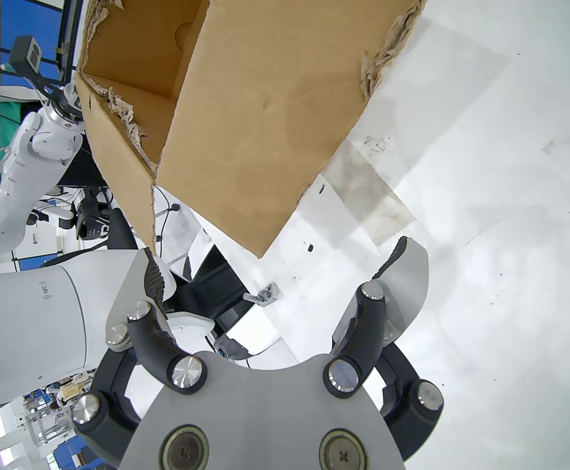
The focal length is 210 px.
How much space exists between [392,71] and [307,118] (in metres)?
0.151

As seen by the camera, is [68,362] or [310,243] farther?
[68,362]

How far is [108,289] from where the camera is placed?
1.340ft

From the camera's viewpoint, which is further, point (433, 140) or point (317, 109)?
point (433, 140)

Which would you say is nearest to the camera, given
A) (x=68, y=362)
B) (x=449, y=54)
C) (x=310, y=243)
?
(x=449, y=54)

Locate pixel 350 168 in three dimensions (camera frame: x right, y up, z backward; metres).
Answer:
(0.087, 0.067, -0.237)

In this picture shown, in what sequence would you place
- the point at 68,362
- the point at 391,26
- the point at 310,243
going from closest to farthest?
the point at 391,26
the point at 310,243
the point at 68,362

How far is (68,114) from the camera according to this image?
39.6 cm

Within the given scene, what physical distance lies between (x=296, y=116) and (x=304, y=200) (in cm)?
15.4

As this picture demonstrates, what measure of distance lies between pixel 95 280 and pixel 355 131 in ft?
1.671

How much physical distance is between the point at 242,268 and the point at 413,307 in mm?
309

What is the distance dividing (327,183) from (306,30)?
0.162 m

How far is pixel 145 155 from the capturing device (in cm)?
21.1

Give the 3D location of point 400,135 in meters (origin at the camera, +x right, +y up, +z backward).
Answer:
(0.127, 0.092, -0.204)

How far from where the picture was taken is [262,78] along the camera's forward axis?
0.418ft

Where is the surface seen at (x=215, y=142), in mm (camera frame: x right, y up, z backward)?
(-42, 62, -154)

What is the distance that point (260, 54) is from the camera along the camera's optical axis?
123 mm

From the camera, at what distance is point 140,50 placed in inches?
13.17

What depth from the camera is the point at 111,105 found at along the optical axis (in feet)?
0.862

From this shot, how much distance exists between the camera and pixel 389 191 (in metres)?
0.217

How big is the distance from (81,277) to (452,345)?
1.883 ft

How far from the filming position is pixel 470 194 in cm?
17.6

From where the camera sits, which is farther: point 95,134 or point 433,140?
point 95,134
